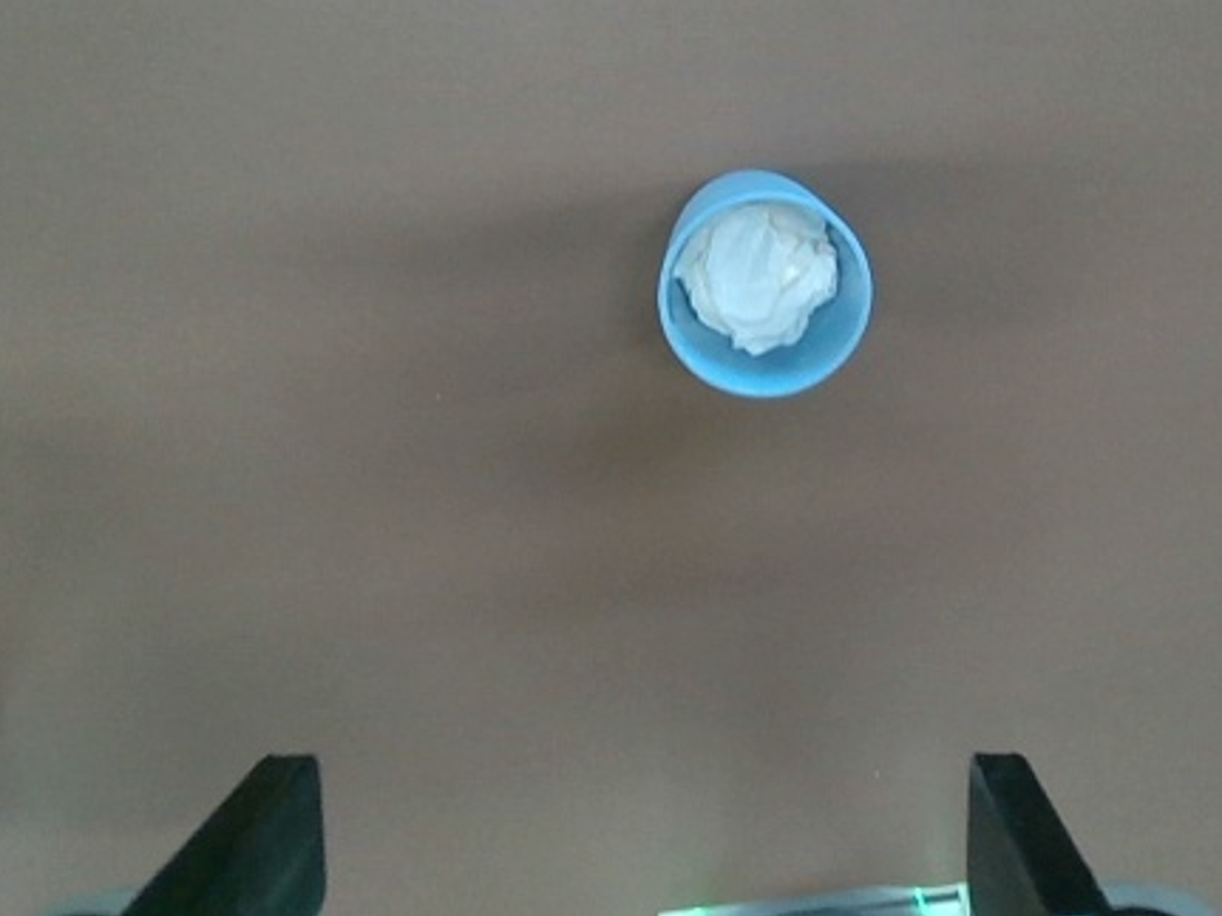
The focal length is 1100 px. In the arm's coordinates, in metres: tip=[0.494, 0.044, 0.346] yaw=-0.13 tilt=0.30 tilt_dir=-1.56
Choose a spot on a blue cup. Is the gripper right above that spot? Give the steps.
Blue cup: pixel (781, 372)
Spot straight below the gripper: (658, 204)
Error right in the picture ≈ 0.048 m
Error up in the picture ≈ -0.050 m
Picture right, in the arm's axes = (cos(yaw), sin(yaw)) = (cos(-0.13), sin(-0.13)) = (0.992, -0.130)
Picture up, in the arm's axes = (-sin(yaw), cos(yaw)) = (0.130, 0.992)
Move = error right · picture right + error up · picture up = 0.048 · (0.992, -0.130) + (-0.050) · (0.130, 0.992) = (0.041, -0.056) m
New position = tip + move = (0.494, 0.044) + (0.041, -0.056) = (0.535, -0.012) m
Distance to move = √(0.041² + (-0.056)²) = 0.069 m
Lined up (within 0.02 m)? 0.069 ≥ 0.02, so no
